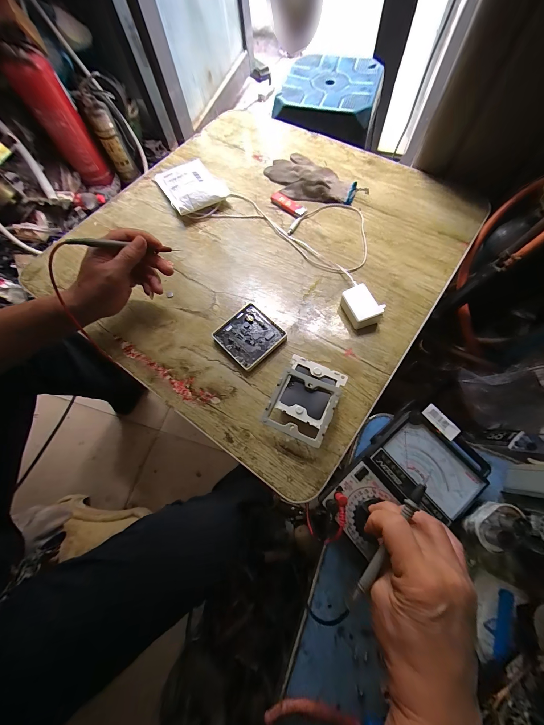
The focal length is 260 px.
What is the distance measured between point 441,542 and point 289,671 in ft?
0.75

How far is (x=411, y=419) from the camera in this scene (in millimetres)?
315

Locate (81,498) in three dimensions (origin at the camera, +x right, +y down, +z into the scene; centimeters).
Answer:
(-55.6, 39.9, 76.5)

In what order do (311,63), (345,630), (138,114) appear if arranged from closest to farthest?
1. (345,630)
2. (311,63)
3. (138,114)

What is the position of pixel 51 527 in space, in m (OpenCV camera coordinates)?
(-0.429, 0.324, 0.512)

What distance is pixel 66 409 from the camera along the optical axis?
90.1 cm

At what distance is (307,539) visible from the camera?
23.33 inches

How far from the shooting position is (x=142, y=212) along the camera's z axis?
0.56 meters

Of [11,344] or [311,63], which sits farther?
[311,63]

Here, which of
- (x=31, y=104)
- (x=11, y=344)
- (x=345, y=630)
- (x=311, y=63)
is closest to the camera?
(x=345, y=630)

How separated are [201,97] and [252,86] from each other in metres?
0.47

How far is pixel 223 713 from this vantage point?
1.692 feet

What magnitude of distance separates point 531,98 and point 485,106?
6.2 centimetres

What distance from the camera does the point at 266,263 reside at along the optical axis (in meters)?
0.48

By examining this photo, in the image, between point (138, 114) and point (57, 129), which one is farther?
point (138, 114)

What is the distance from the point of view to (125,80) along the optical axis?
1.11 meters

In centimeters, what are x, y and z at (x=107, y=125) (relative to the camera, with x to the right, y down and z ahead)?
(-65.4, -94.7, 107.9)

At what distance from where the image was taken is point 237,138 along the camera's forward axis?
64.6cm

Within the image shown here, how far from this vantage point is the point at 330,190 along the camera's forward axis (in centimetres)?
52.9

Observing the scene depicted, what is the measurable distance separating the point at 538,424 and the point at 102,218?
986mm

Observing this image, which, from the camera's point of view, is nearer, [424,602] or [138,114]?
[424,602]

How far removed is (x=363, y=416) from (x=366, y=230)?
13.96 inches

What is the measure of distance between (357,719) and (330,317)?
469 mm
